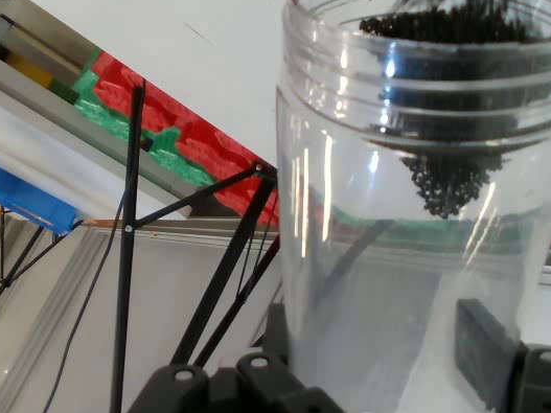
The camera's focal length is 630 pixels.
Q: By how much does the camera's distance to point (114,320) exceed its distance to point (3,102), in m? Leave out the unit.
A: 1.05
Q: Any idea how far point (81,132) is from point (13,59), in m? Leave out the unit.
A: 1.71
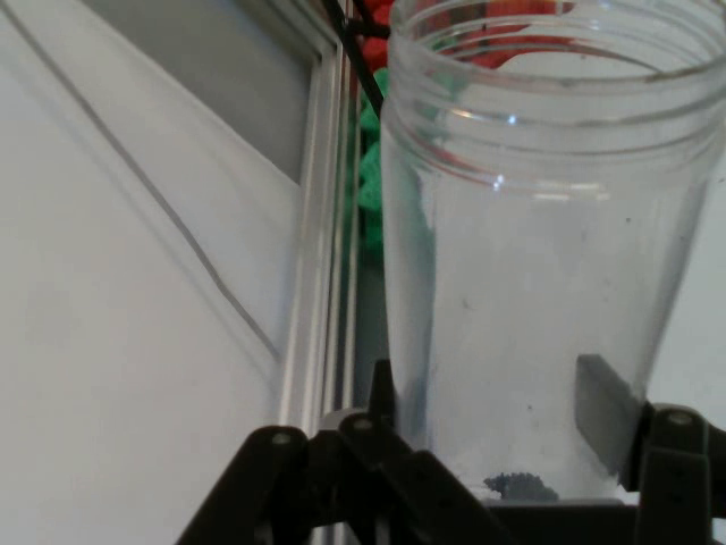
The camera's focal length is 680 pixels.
Q: Any idea how far point (302,252) is from point (161,353), in m? Leave out the unit.
A: 0.24
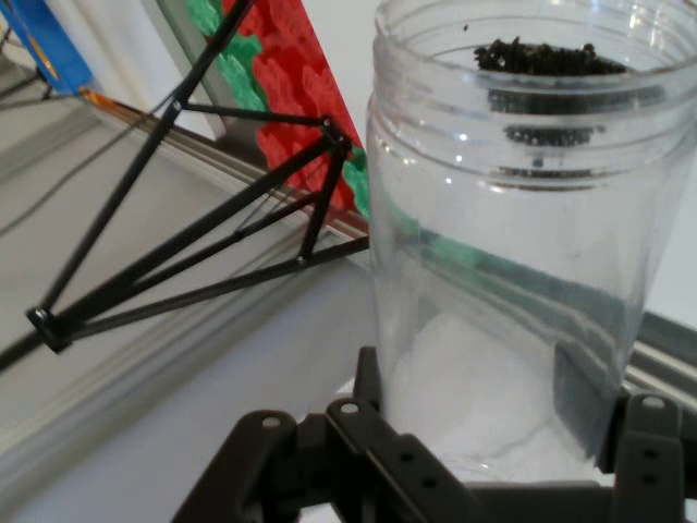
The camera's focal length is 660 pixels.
Q: Any idea how far point (184,405) is from point (349,365), in m? Leave out the unit.
A: 0.26
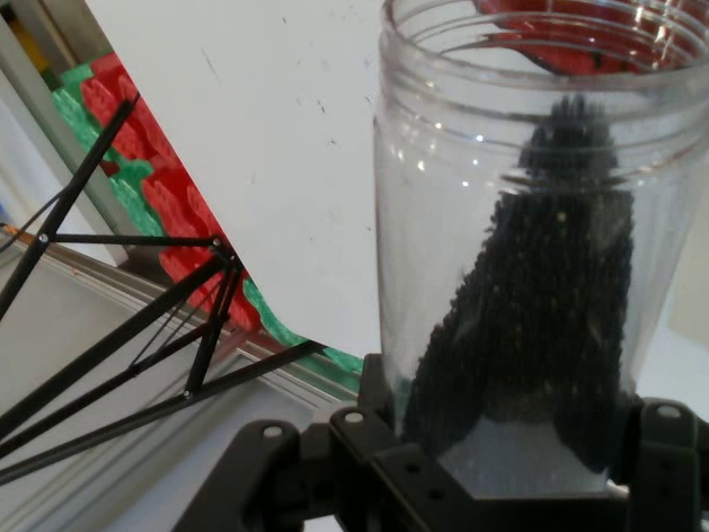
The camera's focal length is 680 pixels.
Q: Any idea how far point (159,224) is from point (139,196), in m? Leave out the unit.
A: 0.05
